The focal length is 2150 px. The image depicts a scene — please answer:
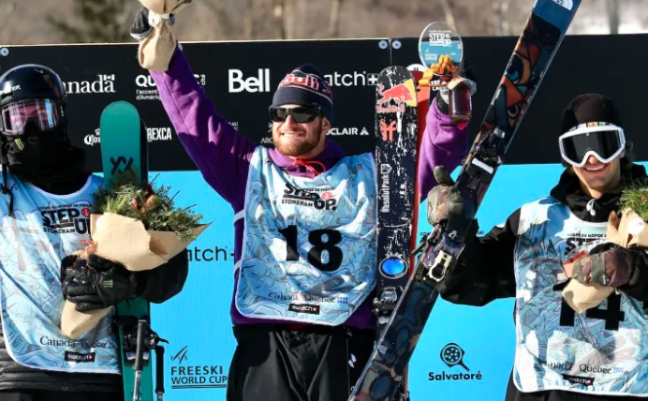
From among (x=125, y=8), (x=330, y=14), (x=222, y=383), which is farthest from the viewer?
(x=330, y=14)

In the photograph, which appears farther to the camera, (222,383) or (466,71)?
(222,383)

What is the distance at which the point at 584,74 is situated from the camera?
10.6 meters

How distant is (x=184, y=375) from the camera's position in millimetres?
10514

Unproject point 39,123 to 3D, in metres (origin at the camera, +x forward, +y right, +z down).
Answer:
(8.08, -1.07, -0.29)

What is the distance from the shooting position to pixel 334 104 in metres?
10.6

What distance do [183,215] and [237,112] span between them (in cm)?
270

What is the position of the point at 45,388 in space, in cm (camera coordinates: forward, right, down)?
(758, -99, 66)

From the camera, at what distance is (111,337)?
7.90 metres

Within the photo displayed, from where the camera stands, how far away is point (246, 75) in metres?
10.6

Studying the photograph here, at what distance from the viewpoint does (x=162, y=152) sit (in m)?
10.6

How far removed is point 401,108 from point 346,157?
1.05 feet

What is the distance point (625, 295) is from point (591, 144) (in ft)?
1.83

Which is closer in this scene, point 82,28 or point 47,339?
point 47,339

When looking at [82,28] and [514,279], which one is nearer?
[514,279]

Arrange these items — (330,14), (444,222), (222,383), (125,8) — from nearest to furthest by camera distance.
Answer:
(444,222) → (222,383) → (125,8) → (330,14)

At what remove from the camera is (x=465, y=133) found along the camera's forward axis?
26.8 ft

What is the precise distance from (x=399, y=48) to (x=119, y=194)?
2930 mm

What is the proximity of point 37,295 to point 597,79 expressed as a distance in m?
3.88

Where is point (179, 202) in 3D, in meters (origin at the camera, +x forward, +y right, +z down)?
(10.60, -0.71, 0.01)

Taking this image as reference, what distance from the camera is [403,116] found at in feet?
27.8

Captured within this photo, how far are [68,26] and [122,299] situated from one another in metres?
44.3

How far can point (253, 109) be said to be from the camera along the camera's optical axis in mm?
10621
